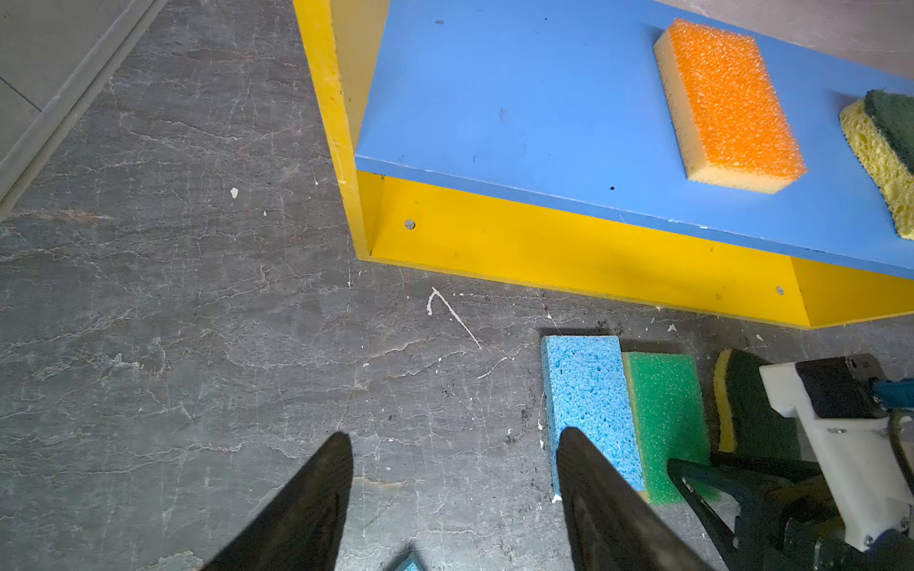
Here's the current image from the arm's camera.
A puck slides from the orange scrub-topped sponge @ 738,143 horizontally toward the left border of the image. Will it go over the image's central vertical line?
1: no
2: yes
2
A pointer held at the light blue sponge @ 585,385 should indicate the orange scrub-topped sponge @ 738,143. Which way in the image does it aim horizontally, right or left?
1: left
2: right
2
